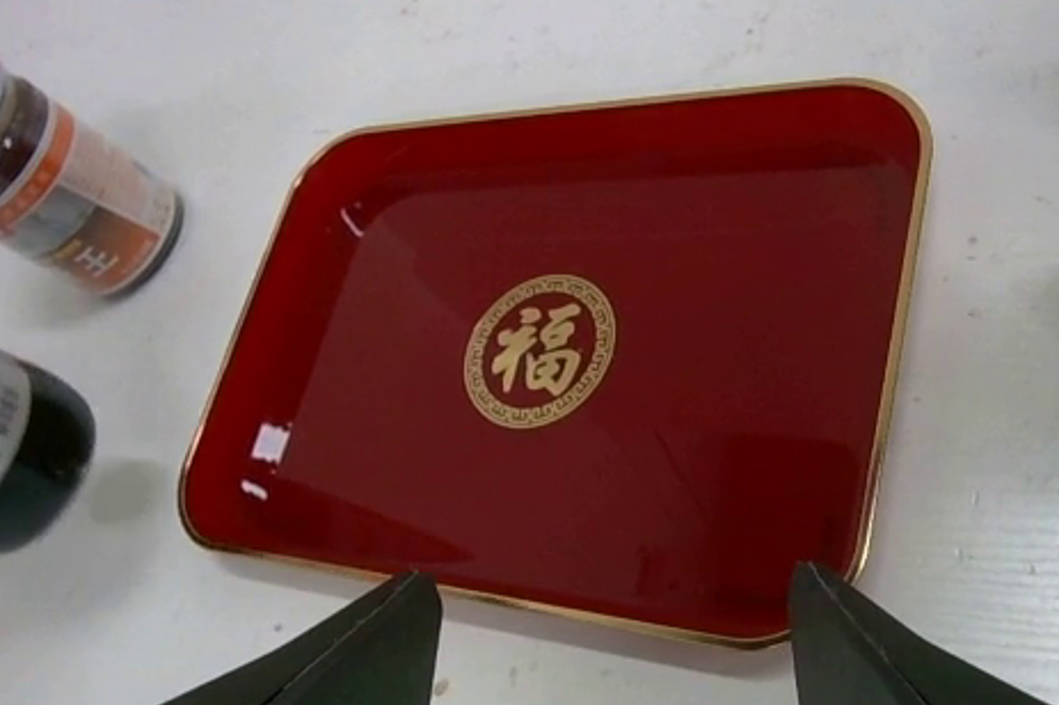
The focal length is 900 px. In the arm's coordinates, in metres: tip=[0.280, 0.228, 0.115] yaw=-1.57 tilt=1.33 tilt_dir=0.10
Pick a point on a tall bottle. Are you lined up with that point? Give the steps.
Tall bottle: pixel (1, 433)
Spot straight below the gripper: (774, 689)
Error right in the image ≈ -0.224 m
Error up in the image ≈ 0.087 m
Image right, in the arm's axes = (cos(yaw), sin(yaw)) = (cos(-1.57), sin(-1.57)) = (0.001, -1.000)
Image up, in the arm's axes = (-sin(yaw), cos(yaw)) = (1.000, 0.001)
Move = error right * image right + error up * image up = -0.224 * (0.001, -1.000) + 0.087 * (1.000, 0.001) = (0.087, 0.224) m
Goal = tip + move = (0.280, 0.228) + (0.087, 0.224) = (0.367, 0.452) m
Length of the move = sqrt(0.087^2 + 0.224^2) = 0.240 m
Lined up (within 0.02 m)? 0.240 >= 0.02, so no
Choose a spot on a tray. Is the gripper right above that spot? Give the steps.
Tray: pixel (563, 360)
Spot straight below the gripper: (774, 689)
Error right in the image ≈ -0.059 m
Error up in the image ≈ 0.108 m
Image right, in the arm's axes = (cos(yaw), sin(yaw)) = (cos(-1.57), sin(-1.57)) = (0.001, -1.000)
Image up, in the arm's axes = (-sin(yaw), cos(yaw)) = (1.000, 0.001)
Move = error right * image right + error up * image up = -0.059 * (0.001, -1.000) + 0.108 * (1.000, 0.001) = (0.108, 0.059) m
Goal = tip + move = (0.280, 0.228) + (0.108, 0.059) = (0.388, 0.287) m
Length of the move = sqrt(0.108^2 + 0.059^2) = 0.123 m
Lined up (within 0.02 m)? 0.123 >= 0.02, so no
